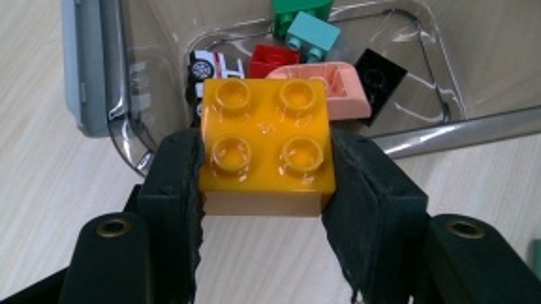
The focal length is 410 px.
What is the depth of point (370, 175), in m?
0.079
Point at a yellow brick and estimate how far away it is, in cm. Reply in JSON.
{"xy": [265, 175], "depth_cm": 9.6}
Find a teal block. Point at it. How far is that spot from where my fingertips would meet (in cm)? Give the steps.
Where the fingertips would meet: pixel (263, 169), depth ≈ 11.4 cm
Teal block: pixel (312, 34), depth ≈ 27.6 cm
Ahead = object depth − fingertip depth = 27.6 − 11.4 = 16.2 cm
Right of the fingertips ≈ 4.7 cm
Down from the fingertips ≈ -8.1 cm
Straight-line distance = √(ahead² + right² + down²) = √(16.2² + 4.7² + (-8.1)²) = 18.7 cm
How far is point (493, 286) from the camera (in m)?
0.055
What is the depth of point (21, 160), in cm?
30.4
